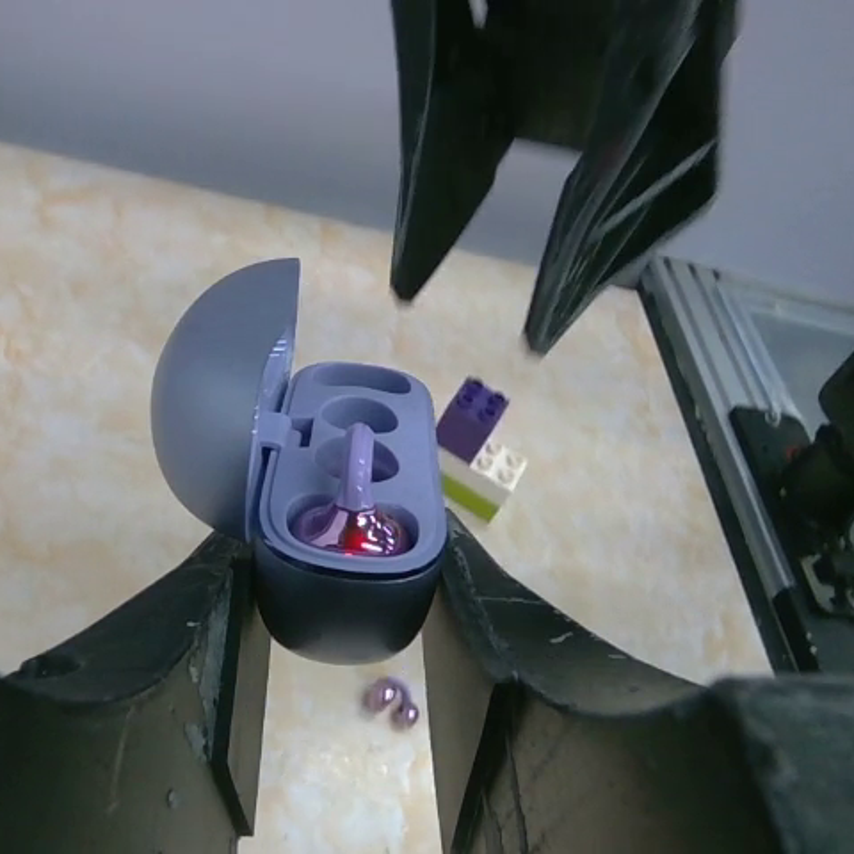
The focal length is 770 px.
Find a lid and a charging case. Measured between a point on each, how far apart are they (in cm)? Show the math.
Lid: pixel (228, 351), depth ≈ 11.9 cm
Charging case: pixel (255, 418), depth ≈ 11.3 cm
Difference in the image plane ≈ 1.2 cm
Depth difference = 11.9 - 11.3 = 0.6 cm
Total distance = √(difference in the image plane² + depth difference²) = √(1.2² + 0.6²) = 1.3 cm
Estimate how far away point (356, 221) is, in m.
0.780
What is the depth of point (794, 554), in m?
0.572
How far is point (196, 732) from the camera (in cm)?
8.2
